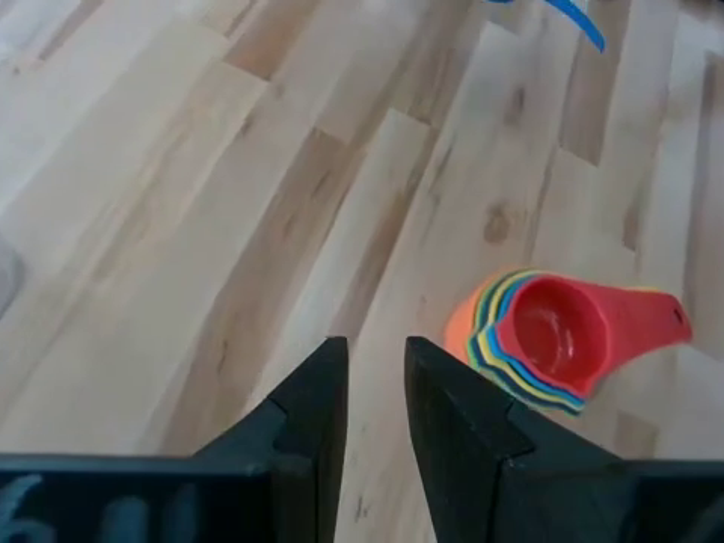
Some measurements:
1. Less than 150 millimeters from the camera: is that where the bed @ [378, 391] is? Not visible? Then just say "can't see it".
can't see it
